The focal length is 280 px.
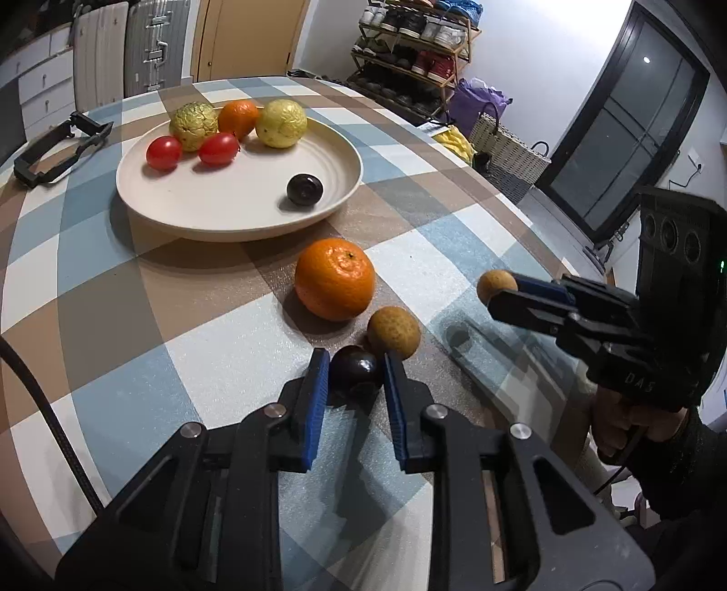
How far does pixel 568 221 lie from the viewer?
2002mm

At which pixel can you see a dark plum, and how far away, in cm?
(353, 367), 12.9 cm

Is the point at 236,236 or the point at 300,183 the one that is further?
the point at 300,183

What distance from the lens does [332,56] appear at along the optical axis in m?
2.144

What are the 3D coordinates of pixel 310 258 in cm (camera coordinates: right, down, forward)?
(-2.5, -1.3, 14.9)

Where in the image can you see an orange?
(335,278)

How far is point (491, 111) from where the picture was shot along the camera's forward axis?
109.1 centimetres

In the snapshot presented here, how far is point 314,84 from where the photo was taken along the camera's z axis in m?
0.512

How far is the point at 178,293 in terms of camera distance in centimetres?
14.6

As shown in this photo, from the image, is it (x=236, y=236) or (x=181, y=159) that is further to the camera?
(x=181, y=159)

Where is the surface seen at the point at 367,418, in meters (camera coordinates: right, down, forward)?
(0.006, 0.073, 0.137)

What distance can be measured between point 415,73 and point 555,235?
1631mm

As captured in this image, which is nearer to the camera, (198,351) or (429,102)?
(198,351)

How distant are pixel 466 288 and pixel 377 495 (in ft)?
0.575

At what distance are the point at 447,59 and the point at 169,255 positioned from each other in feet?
6.219

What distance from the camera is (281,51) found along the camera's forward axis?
2.188 metres

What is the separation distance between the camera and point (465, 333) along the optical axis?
7.68 inches

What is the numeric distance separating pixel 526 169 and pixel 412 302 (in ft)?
4.127

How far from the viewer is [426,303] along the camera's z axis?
0.201 metres

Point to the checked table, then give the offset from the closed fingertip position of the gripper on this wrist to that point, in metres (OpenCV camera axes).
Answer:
(136, 291), offset (-0.138, -0.030, 0.005)
